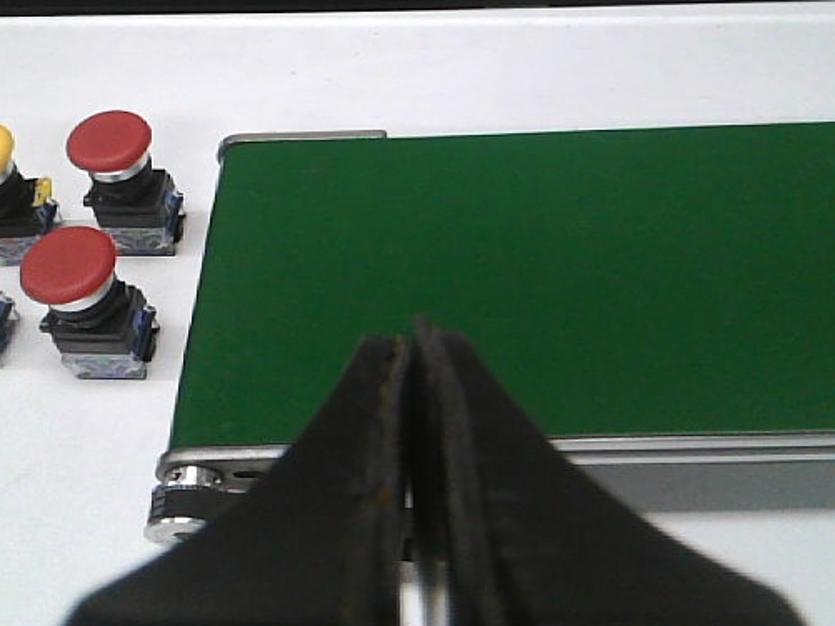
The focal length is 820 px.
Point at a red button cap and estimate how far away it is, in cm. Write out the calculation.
Location: (110, 140)
Endpoints: (67, 141), (150, 141)
Size in the image = 150 - 67 = 83 px
Actual size ~ 3.8 cm
Depth = focal length * actual size / size in the image = 820 * 3.8 / 83 = 37.5 cm
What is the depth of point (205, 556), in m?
0.063
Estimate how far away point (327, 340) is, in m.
0.314
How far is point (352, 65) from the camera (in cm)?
52.1
